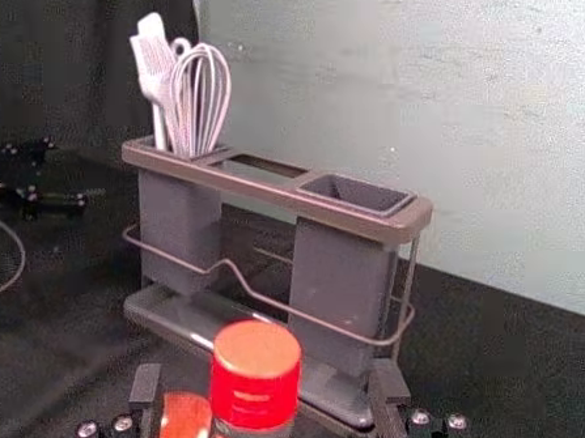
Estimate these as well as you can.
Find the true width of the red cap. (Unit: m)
About 0.027 m across.
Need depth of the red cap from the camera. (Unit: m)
Roughly 0.158 m from the viewpoint.
